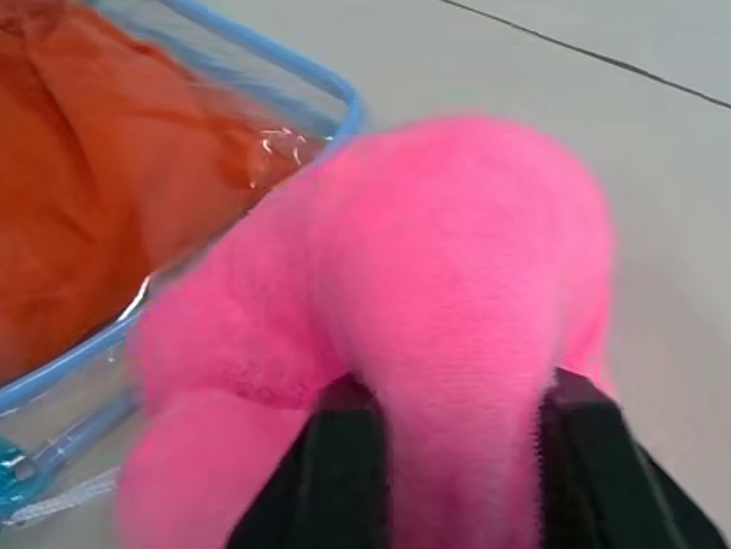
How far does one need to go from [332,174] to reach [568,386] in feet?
0.153

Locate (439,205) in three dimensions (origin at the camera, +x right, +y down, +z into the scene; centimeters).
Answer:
(0.9, -0.8, 8.5)

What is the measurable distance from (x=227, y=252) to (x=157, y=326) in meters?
0.018

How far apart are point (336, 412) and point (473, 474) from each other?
0.054 ft

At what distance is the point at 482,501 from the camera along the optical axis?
0.236 feet

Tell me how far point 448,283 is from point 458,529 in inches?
1.08

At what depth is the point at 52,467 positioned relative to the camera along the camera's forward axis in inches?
5.97

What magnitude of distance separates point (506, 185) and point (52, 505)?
0.121 m

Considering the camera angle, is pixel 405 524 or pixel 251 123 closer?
pixel 405 524

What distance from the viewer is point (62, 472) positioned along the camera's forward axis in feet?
0.498

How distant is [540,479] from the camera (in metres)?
0.072

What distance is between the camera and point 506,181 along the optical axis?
3.55 inches

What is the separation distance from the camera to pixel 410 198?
3.41 inches

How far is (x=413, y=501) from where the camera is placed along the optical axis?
0.075 m

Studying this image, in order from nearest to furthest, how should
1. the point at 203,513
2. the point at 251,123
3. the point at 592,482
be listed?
1. the point at 592,482
2. the point at 203,513
3. the point at 251,123

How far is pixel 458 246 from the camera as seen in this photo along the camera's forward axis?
0.080 meters

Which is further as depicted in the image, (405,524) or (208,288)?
(208,288)

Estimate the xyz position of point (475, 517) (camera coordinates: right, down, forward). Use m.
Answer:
(0.012, 0.027, 0.072)

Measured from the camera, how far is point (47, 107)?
193mm

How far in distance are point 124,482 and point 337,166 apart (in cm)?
5.8

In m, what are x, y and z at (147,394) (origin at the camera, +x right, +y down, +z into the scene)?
(-0.038, 0.021, 0.121)

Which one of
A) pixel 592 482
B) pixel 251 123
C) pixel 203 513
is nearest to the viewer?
pixel 592 482

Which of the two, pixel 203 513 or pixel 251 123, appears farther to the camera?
pixel 251 123
